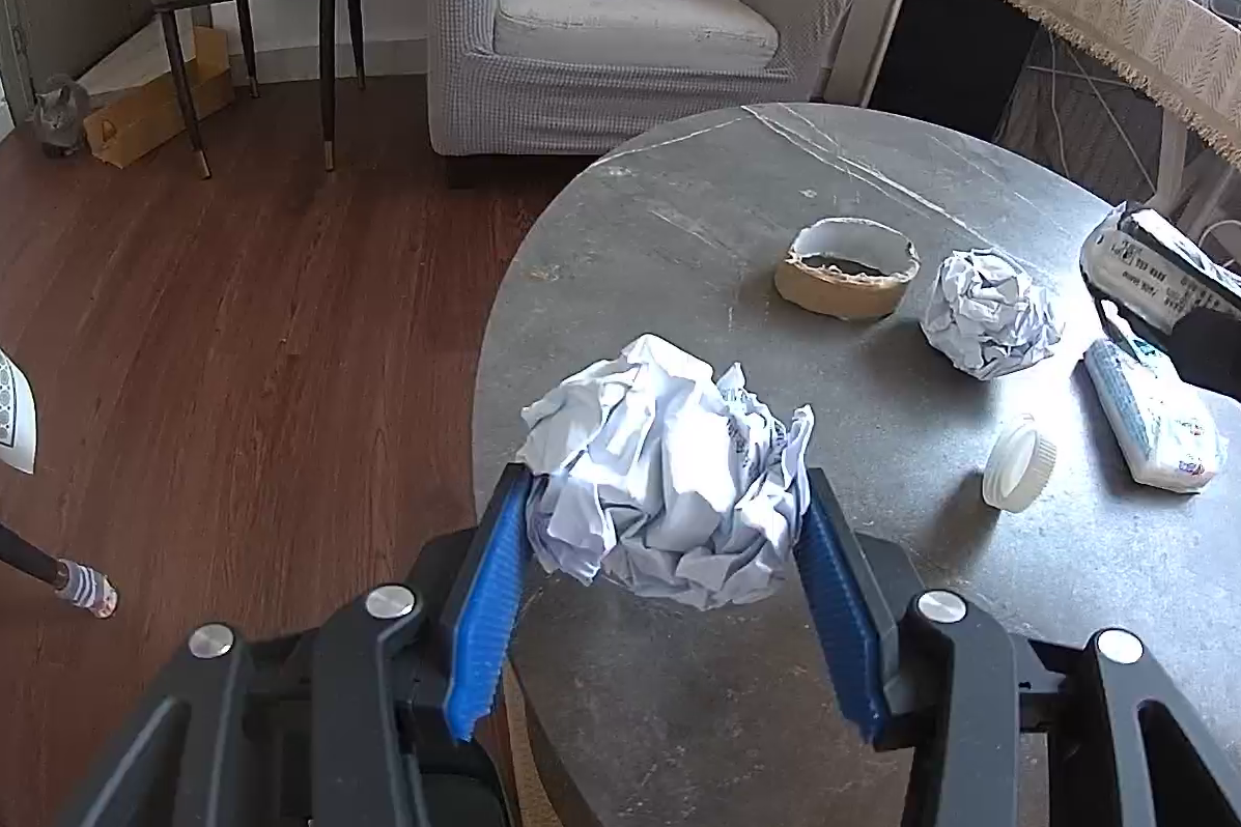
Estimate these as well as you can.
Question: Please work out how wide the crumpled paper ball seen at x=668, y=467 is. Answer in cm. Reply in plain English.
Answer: Side to side, the width of the crumpled paper ball seen at x=668, y=467 is about 5.4 cm.

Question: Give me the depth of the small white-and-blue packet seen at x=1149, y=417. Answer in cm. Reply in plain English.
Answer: Relative to the camera, the small white-and-blue packet seen at x=1149, y=417 sits at a depth of 19.5 cm.

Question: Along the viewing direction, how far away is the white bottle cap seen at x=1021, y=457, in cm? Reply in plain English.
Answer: The distance from the camera to the white bottle cap seen at x=1021, y=457 is 16.6 cm.

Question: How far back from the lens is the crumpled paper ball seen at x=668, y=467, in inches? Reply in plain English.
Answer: The estimated depth of the crumpled paper ball seen at x=668, y=467 from the camera is 4.2 in.

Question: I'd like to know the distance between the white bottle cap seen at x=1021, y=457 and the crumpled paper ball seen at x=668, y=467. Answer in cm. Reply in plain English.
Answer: The direct distance between the white bottle cap seen at x=1021, y=457 and the crumpled paper ball seen at x=668, y=467 works out to 12.3 cm.

